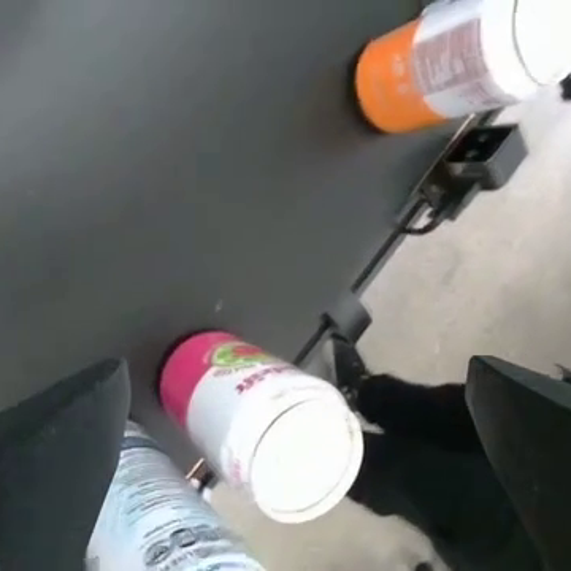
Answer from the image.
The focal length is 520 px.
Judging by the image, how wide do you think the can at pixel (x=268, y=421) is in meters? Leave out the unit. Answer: 0.060
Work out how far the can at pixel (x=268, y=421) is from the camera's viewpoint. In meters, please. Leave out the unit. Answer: 0.215
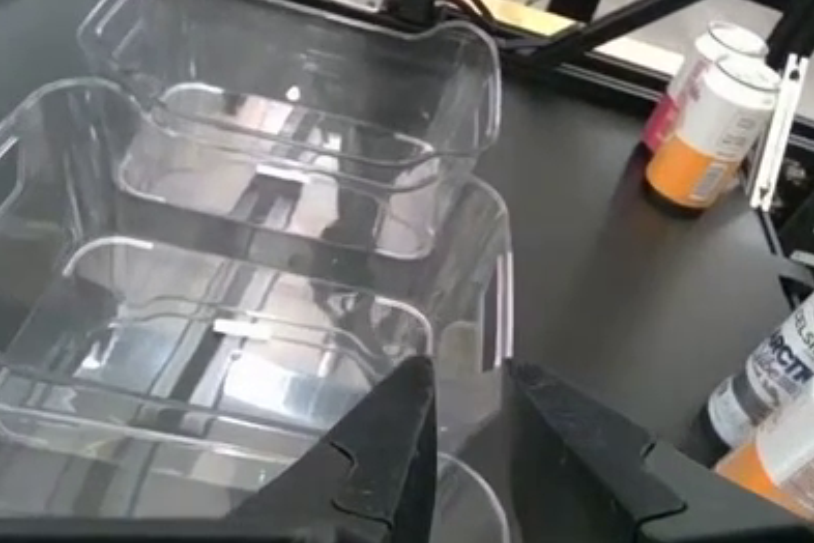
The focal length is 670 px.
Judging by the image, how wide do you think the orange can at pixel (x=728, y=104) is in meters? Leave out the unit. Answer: 0.062
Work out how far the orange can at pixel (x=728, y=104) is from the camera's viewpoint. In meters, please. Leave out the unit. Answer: 0.530
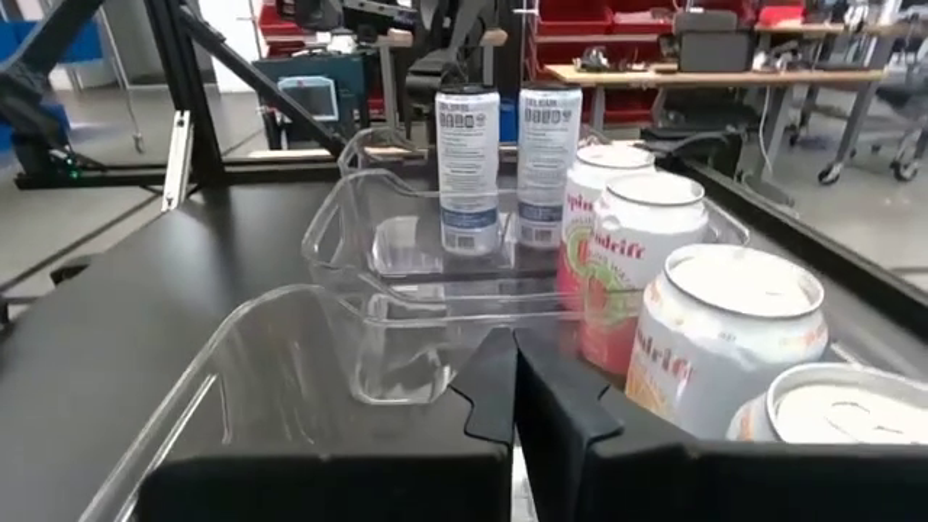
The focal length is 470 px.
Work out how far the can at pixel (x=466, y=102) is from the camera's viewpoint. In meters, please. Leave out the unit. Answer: 0.402
